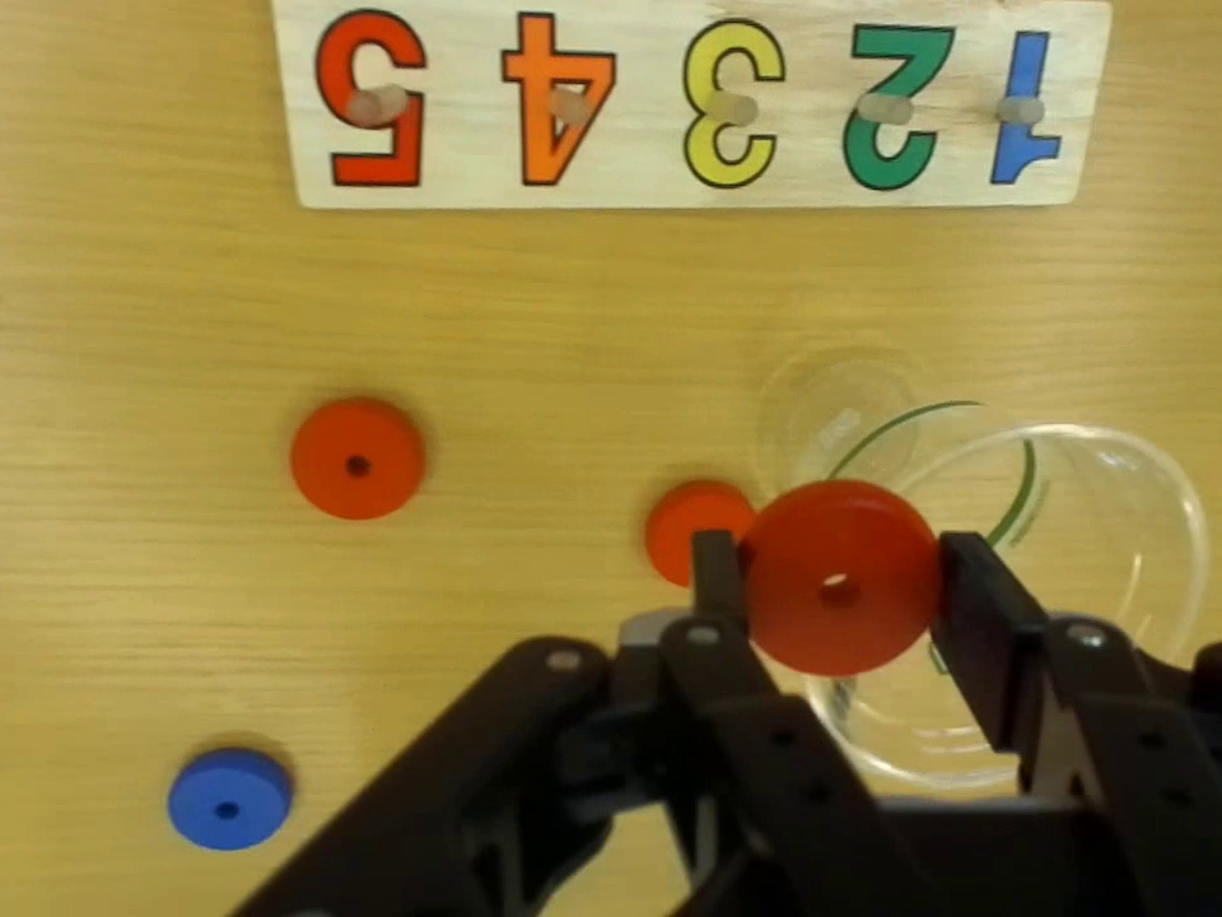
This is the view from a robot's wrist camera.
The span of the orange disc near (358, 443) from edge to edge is 3.7 cm.
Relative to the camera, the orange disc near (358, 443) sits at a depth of 26.9 cm.
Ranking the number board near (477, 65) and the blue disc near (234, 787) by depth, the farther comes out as the blue disc.
